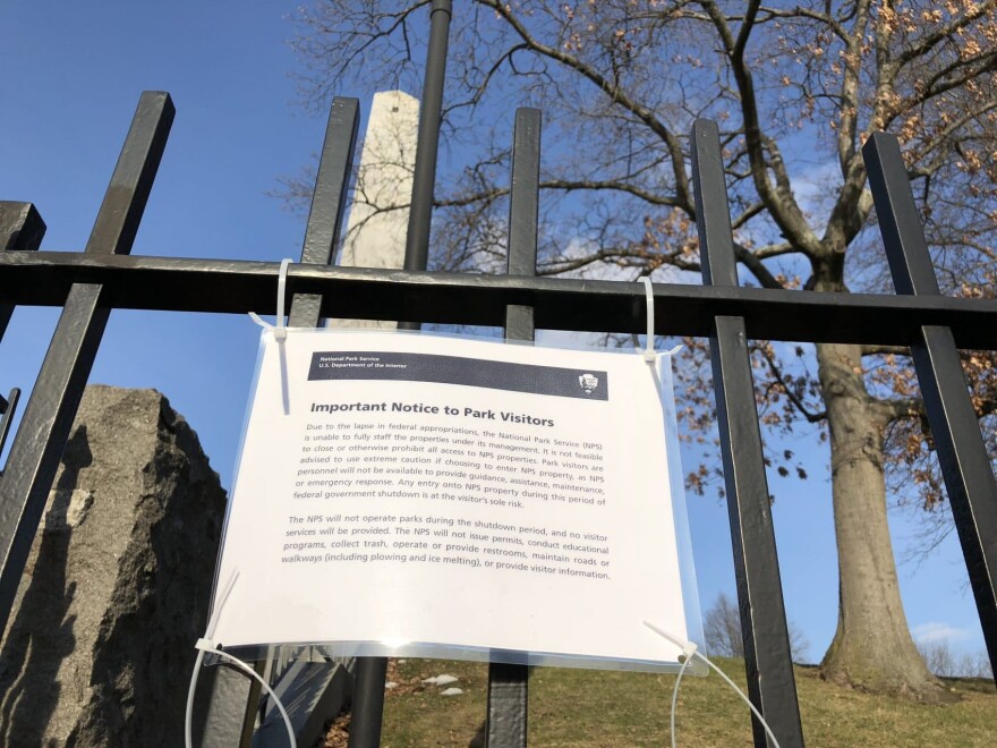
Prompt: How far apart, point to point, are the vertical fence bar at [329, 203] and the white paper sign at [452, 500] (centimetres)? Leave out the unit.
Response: 25.2

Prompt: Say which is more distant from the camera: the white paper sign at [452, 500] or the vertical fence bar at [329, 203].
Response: vertical fence bar

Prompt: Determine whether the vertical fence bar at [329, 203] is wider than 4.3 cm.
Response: No

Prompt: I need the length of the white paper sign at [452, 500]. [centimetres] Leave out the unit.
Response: 27.7

